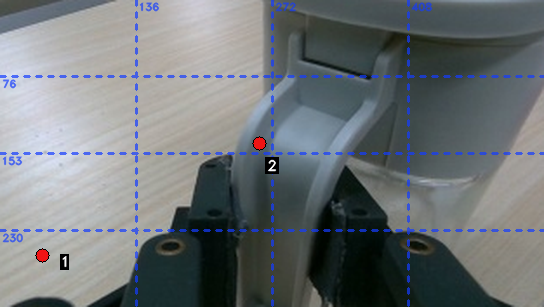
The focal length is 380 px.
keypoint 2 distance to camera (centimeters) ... 8.0
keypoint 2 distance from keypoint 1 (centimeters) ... 13.2
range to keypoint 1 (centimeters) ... 15.6
